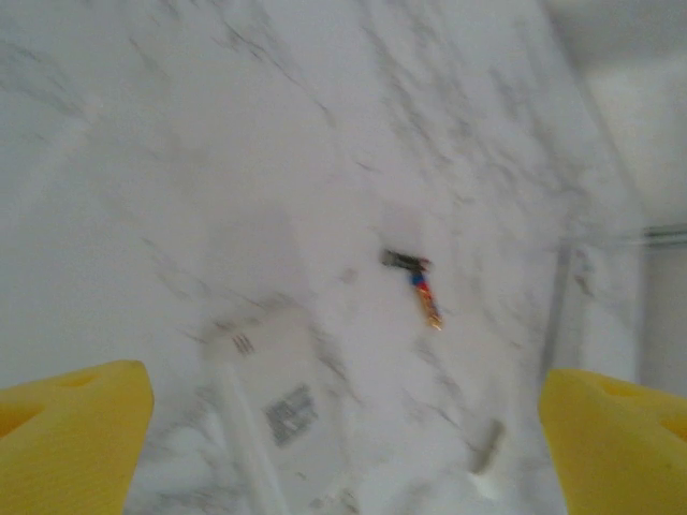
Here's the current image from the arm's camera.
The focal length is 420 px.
For the spot at (661, 320) versus the spot at (178, 336), closer to the camera is the spot at (178, 336).
The distance from the camera to the spot at (521, 137) comes out to 429 millimetres.
The Euclidean distance from the spot at (16, 225) to the spot at (364, 175) measures 182 millimetres.
The camera is separated from the spot at (16, 225) by 146 millimetres.
The nearer to the camera, of the spot at (364, 175) and the spot at (81, 390), is the spot at (81, 390).
The distance of the spot at (661, 320) from the spot at (329, 473) is about 785 millimetres.
The distance from the spot at (521, 137) to the spot at (81, 390) is 447 millimetres.
